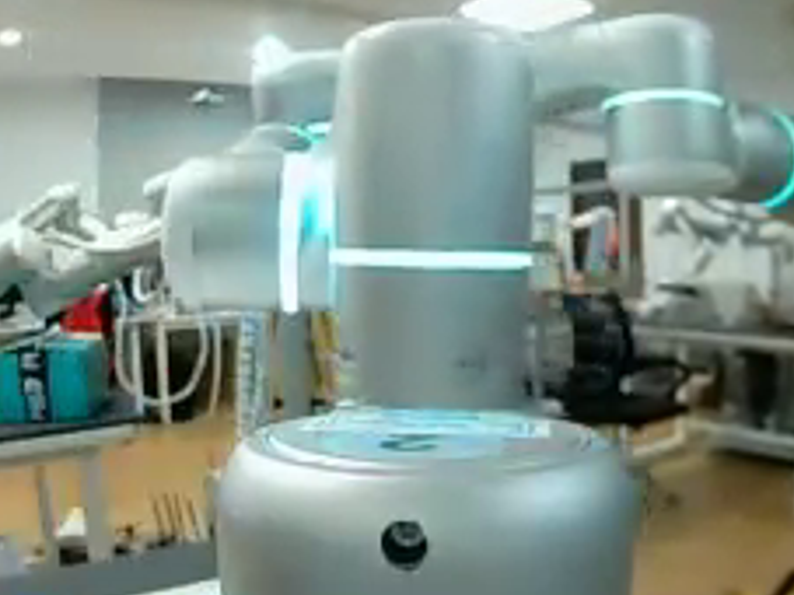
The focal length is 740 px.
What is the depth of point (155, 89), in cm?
477.7
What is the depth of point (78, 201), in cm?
231.1
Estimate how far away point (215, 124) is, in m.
5.102
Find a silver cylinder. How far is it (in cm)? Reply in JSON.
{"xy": [435, 92], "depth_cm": 32.0}
